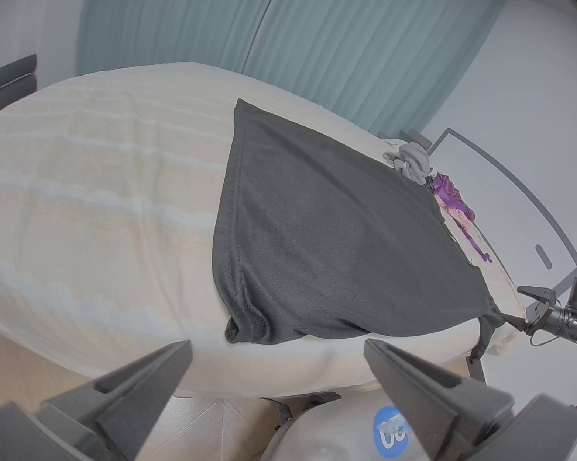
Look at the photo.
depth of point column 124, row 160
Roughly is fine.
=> Looks like 14 centimetres.
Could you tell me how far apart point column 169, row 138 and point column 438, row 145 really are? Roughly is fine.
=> Roughly 200 centimetres in a straight line.
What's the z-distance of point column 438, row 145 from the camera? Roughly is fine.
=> It's about 139 centimetres away.
